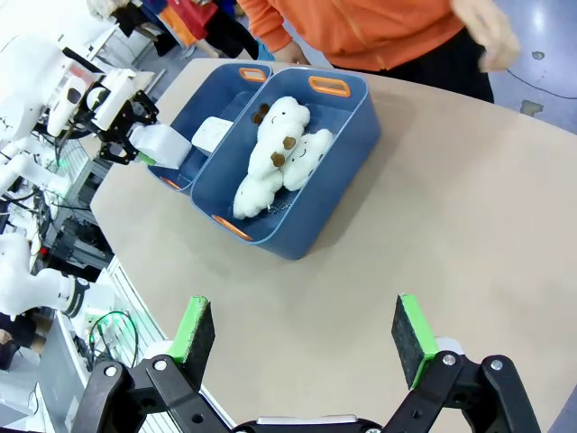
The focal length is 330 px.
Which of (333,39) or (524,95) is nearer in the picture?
(333,39)

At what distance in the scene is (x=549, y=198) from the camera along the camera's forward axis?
316 mm

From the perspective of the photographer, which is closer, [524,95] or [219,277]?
[219,277]

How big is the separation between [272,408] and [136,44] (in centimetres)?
471.3

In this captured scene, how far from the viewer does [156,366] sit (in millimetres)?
90

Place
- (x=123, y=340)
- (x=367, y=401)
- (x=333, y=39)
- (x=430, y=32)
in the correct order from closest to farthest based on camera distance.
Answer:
(x=367, y=401)
(x=430, y=32)
(x=333, y=39)
(x=123, y=340)

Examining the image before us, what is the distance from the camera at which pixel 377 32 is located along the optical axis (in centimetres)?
49.9

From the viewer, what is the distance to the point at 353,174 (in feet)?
1.510

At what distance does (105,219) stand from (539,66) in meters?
2.081

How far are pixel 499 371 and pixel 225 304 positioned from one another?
0.459 meters

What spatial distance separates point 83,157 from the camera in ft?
5.581

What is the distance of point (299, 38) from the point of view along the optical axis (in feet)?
8.127

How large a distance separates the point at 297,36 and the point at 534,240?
8.965ft

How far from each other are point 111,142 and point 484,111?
599mm

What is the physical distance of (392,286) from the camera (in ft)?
1.255

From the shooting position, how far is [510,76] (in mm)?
1316

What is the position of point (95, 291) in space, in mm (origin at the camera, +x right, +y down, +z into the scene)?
(-587, 210, 856)

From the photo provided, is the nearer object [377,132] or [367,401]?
[367,401]

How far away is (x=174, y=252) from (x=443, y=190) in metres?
0.489

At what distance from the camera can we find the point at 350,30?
1.689ft

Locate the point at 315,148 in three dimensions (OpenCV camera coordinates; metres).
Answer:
(0.039, -0.108, 0.470)

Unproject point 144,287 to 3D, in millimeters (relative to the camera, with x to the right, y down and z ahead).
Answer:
(-297, 134, 620)

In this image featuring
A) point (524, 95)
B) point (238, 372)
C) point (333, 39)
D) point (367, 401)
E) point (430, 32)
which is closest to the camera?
point (367, 401)
